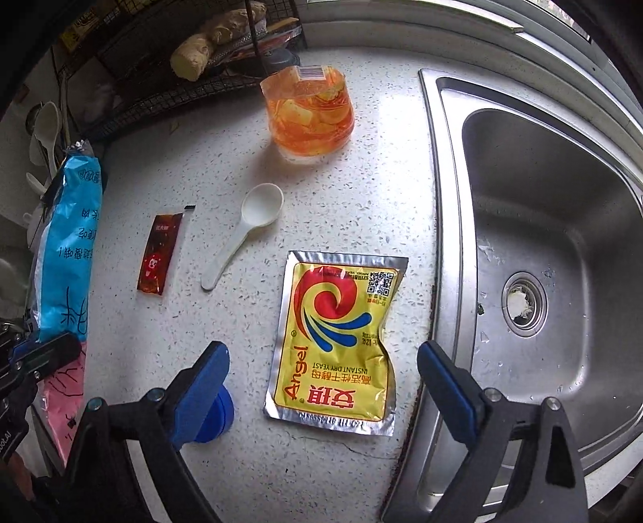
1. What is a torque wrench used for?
A torque wrench is used to tighten a bolt or nut to a set amount of turning force.
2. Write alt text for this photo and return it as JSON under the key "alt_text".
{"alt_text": "Two dark grippers with blue pads reach over a speckled counter holding a yellow packet, a white spoon, a dark red sachet and an orange container, beside a metal sink."}
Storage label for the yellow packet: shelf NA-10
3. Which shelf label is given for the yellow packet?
The yellow packet's shelf label is NA-10.
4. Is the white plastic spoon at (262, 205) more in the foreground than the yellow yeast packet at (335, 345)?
no
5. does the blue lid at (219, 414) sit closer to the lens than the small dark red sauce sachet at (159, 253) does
yes
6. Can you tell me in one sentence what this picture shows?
It shows two black grippers with blue pads over a speckled kitchen counter, with a yellow packet, a white spoon, a small red sachet and an orange container next to a stainless steel sink.
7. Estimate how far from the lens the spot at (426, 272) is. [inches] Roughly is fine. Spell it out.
five inches
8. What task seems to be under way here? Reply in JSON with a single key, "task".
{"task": "picking up or sorting small items on a kitchen counter next to a sink"}
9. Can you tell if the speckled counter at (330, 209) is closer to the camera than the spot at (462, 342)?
no
